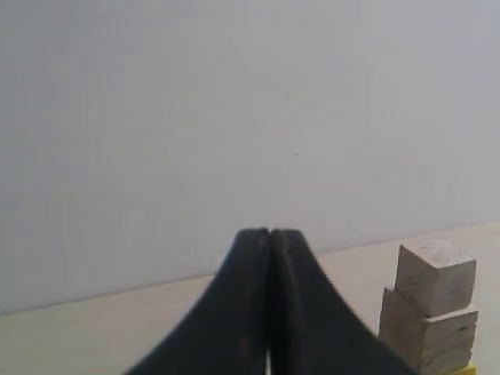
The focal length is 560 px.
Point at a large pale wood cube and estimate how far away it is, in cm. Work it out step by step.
Position in the image: (435, 277)
Edges: (397, 272), (474, 283)
Size in pixels = sqrt((474 - 397)**2 + (283 - 272)**2) = 78 px
Actual size ~ 5.6 cm
Distance from the camera = focal length * actual size / size in pixels = 560 * 5.6 / 78 = 40.2 cm
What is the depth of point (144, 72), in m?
0.64
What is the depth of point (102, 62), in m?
0.62
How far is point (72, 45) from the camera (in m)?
0.60
